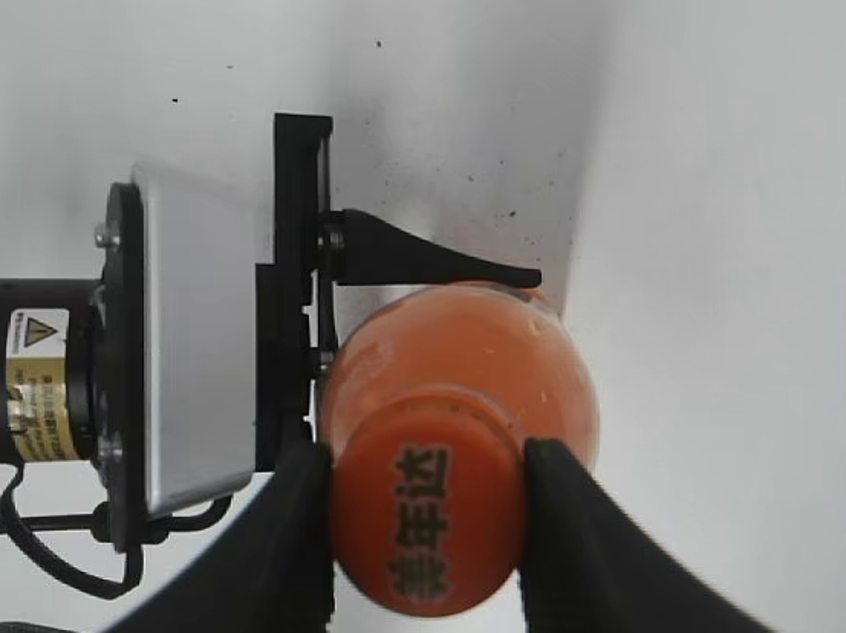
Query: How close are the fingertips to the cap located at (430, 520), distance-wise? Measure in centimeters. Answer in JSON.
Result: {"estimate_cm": 0.5}
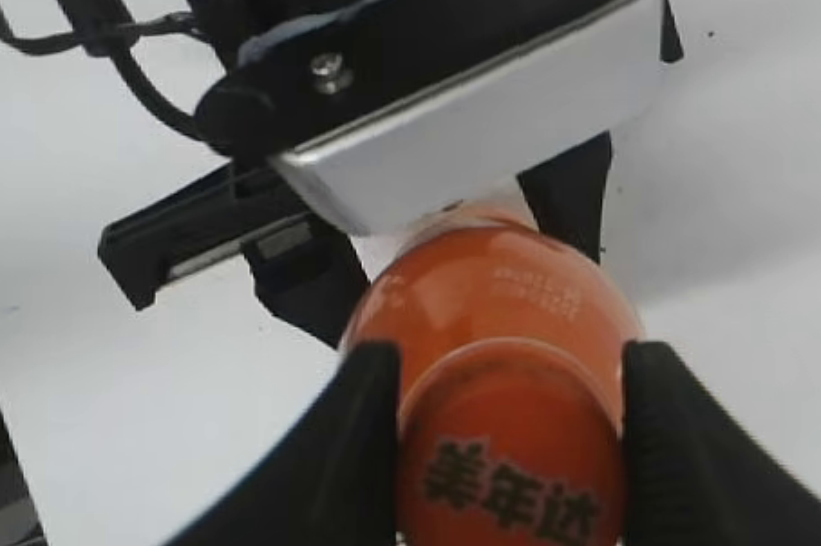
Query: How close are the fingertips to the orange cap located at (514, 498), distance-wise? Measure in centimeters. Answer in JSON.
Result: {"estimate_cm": 1.1}
